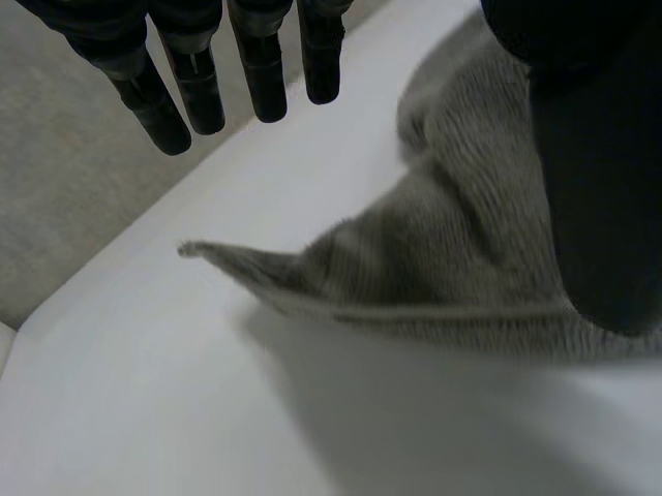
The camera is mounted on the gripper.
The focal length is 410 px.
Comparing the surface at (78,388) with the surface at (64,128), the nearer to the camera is the surface at (78,388).
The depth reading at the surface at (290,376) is 24.5 cm.
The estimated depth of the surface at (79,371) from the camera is 39.4 cm.
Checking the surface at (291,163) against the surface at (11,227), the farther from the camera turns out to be the surface at (11,227).
